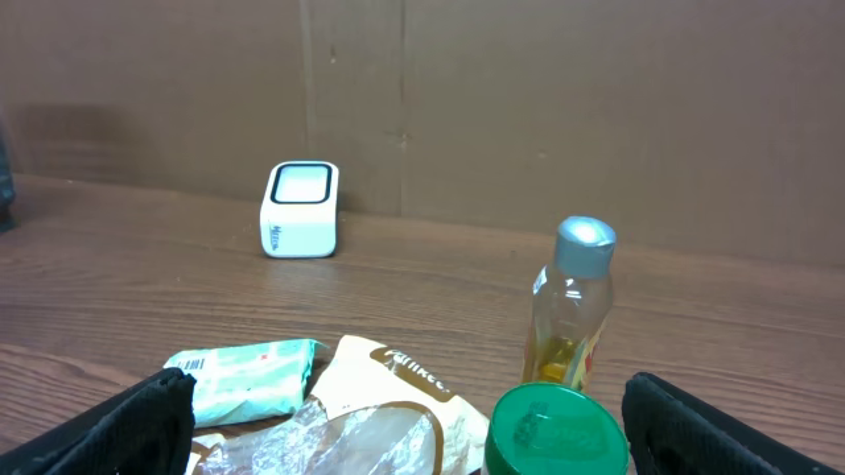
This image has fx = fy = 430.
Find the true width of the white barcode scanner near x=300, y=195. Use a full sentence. The width across the white barcode scanner near x=300, y=195 works out to 8.9 centimeters.
